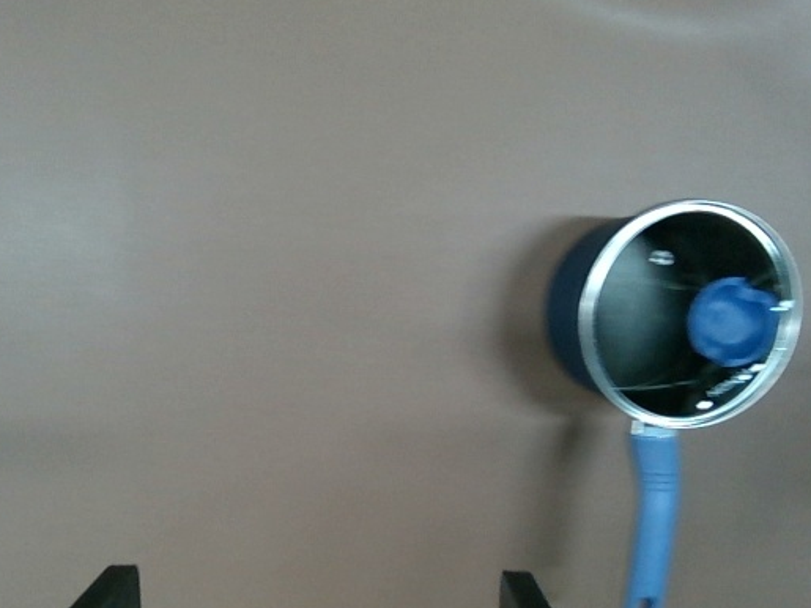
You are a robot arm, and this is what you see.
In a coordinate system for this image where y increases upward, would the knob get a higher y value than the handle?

Yes

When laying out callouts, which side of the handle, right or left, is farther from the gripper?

Right

